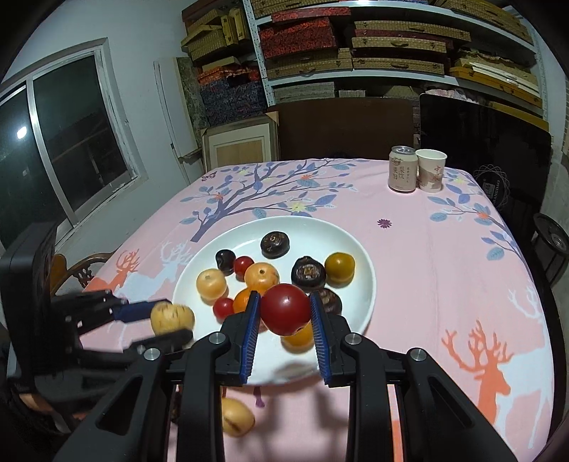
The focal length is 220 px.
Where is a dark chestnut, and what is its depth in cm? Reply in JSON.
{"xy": [309, 273], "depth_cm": 26.2}
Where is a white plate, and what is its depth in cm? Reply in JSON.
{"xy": [315, 238], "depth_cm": 32.8}
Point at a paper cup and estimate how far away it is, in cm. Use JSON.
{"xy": [431, 161], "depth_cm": 35.1}
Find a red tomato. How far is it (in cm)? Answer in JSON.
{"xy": [285, 307], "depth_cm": 11.0}
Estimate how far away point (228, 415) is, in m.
0.14
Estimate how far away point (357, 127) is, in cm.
108.9
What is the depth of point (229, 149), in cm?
143.1
